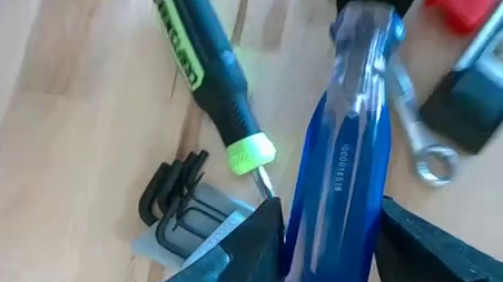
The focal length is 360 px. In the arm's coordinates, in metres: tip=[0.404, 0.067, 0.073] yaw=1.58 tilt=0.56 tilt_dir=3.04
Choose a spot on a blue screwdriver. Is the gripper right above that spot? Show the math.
Blue screwdriver: at (337, 205)
Where the gripper would land: (331, 213)
Offset right in the picture ≈ -0.002 m
Offset up in the picture ≈ 0.002 m
Picture right, in the arm's axes = (cos(yaw), sin(yaw)) = (cos(1.58), sin(1.58)) = (-0.009, 1.000)
Picture up, in the arm's axes = (-sin(yaw), cos(yaw)) = (-1.000, -0.009)
Move = offset right × picture right + offset up × picture up = -0.002 × (-0.009, 1.000) + 0.002 × (-1.000, -0.009) = (-0.002, -0.002) m
New position = tip + move = (0.404, 0.067) + (-0.002, -0.002) = (0.402, 0.065) m
Distance to move = √((-0.002)² + (-0.002)²) = 0.003 m
Lined up (within 0.02 m)? 0.003 < 0.02, so yes
